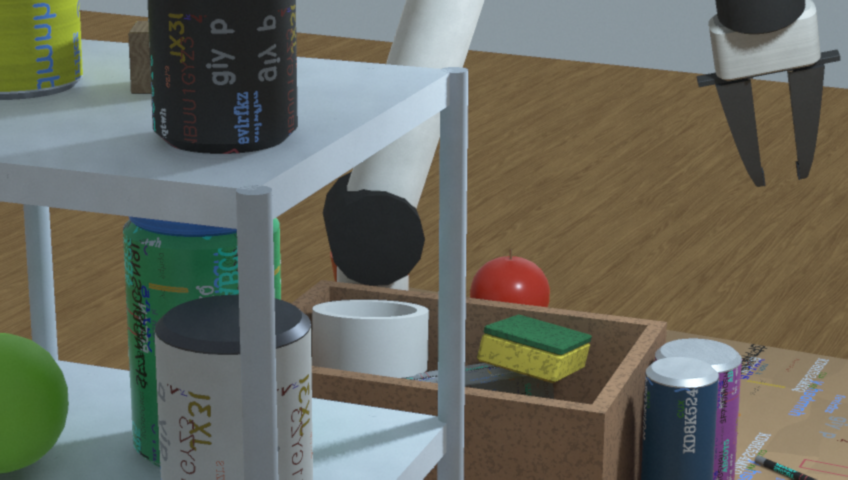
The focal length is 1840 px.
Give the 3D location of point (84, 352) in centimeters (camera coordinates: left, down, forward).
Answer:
(67.8, 22.5, 366.7)

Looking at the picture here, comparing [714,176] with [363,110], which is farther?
[714,176]

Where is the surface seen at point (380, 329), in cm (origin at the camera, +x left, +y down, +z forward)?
(3.4, 7.0, 144.3)

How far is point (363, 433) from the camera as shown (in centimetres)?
101.8

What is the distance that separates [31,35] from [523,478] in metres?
0.574

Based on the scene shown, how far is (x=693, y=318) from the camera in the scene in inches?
152.43

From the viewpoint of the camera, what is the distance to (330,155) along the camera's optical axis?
2.718 ft

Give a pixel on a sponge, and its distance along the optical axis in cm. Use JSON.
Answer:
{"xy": [534, 348], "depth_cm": 139.0}

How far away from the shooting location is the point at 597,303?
3.960 meters

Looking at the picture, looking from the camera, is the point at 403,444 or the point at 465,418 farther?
the point at 465,418

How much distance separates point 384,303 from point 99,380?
462mm

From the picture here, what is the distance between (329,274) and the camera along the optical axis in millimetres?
4139

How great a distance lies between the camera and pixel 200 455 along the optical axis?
859 millimetres

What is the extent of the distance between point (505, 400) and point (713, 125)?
14.005ft

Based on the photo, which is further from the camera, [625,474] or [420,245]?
[420,245]

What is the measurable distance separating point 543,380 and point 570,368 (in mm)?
30

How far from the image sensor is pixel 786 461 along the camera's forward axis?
4.957 ft

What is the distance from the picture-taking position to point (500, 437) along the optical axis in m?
1.326
